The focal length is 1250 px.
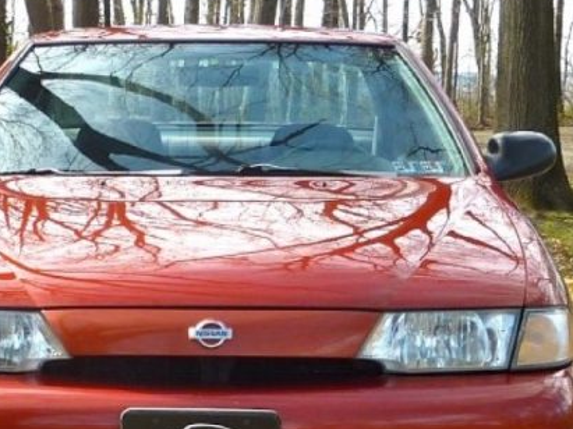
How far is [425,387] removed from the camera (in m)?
2.82

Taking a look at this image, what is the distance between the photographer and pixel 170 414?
2700mm

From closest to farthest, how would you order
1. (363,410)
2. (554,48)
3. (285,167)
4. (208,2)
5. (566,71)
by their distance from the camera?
1. (363,410)
2. (285,167)
3. (554,48)
4. (208,2)
5. (566,71)

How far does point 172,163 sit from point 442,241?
101 cm

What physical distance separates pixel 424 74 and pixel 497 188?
0.75 meters

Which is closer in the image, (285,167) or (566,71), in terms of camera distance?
(285,167)

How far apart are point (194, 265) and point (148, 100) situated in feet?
4.28

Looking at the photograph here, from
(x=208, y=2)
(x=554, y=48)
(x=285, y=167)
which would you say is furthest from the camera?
(x=208, y=2)

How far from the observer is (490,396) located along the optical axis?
112 inches

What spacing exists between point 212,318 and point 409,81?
5.85 ft

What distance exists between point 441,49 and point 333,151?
127 ft

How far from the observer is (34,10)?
55.2 feet

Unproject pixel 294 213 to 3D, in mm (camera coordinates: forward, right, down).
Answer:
(3334, 22, -2)

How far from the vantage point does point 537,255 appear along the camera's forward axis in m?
3.24

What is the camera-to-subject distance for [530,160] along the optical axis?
4.15 m

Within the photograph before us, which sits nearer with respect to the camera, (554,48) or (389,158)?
(389,158)

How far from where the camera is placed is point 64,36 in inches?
180

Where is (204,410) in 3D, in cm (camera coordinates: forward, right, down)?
(270, -18, 43)

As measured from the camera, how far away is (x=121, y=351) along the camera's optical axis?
2785 mm

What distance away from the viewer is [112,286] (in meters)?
2.87

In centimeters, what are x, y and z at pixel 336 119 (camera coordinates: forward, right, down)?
(411, 16, -31)

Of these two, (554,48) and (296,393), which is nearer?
(296,393)

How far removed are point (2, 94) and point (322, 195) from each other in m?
1.30
